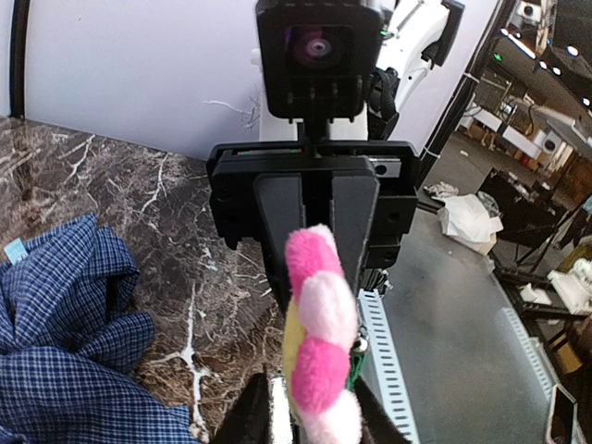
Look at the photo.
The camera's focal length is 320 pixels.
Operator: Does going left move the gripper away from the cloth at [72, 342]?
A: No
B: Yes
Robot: A
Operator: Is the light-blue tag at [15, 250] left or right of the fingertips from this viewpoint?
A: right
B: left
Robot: B
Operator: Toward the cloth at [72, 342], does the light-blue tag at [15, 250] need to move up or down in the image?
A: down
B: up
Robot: A
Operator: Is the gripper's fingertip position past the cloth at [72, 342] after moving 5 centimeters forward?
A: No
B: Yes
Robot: A
